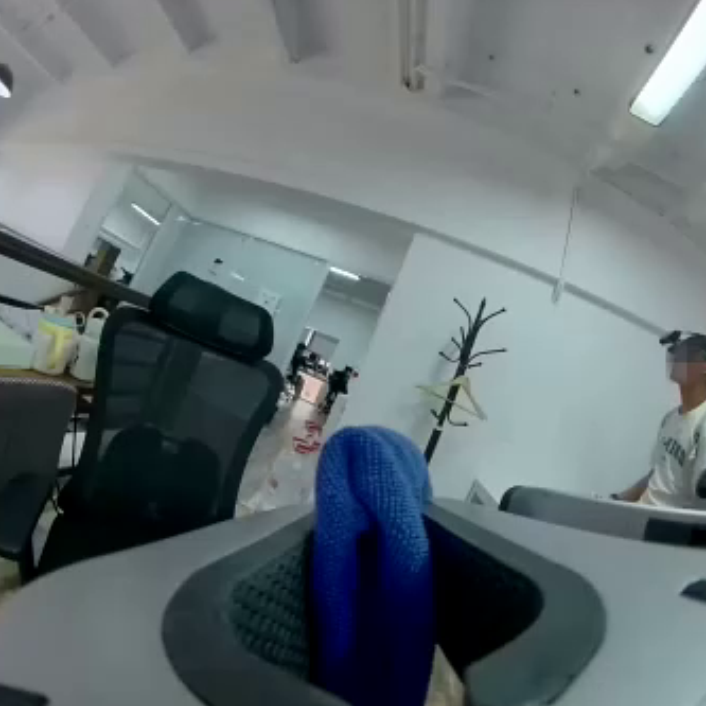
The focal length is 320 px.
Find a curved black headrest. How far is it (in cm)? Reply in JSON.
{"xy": [191, 308], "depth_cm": 80.9}
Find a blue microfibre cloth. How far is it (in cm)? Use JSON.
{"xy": [369, 545], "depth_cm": 8.1}
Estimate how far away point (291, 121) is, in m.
2.28
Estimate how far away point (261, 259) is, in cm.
422.9
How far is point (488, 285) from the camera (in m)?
2.00
